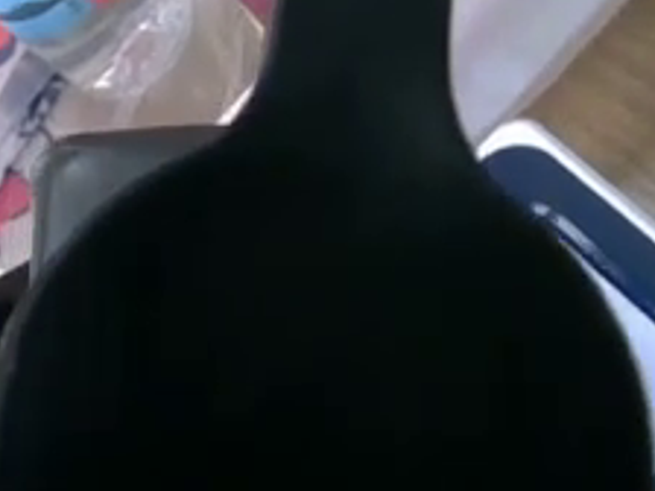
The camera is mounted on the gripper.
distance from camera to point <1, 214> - 14.3 inches
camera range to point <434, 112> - 2.8 inches
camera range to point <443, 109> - 2.9 inches
